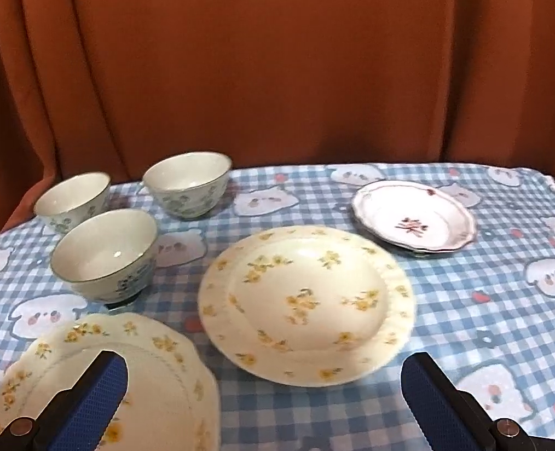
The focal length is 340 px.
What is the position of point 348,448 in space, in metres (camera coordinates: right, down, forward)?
(0.058, 0.171, 0.216)

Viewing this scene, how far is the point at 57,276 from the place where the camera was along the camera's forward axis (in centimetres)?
28.0

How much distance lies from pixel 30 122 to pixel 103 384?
22.30 inches

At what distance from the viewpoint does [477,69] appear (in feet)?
1.706

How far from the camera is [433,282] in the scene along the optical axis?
1.212 ft

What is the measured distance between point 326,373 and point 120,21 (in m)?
0.553

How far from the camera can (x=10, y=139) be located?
0.525 m

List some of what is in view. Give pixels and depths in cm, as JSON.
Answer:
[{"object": "small pink-flower plate", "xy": [414, 219], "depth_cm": 46.6}, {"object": "blue checked cloth", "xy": [513, 323], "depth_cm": 30.8}, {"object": "deep yellow-flower plate", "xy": [307, 304], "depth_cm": 33.9}]

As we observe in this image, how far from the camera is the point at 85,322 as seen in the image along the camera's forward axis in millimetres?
279

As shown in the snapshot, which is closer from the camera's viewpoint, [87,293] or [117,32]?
[87,293]

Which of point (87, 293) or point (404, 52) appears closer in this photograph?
point (87, 293)

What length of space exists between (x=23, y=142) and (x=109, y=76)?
27.9 cm

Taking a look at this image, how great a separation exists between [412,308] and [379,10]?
45.8 centimetres

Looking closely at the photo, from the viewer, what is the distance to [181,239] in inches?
17.61

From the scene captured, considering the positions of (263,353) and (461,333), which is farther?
(461,333)

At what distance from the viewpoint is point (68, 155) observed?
0.527 metres

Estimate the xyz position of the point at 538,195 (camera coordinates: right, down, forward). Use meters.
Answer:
(0.564, -0.081, 0.566)

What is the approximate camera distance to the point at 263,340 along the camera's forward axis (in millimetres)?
288
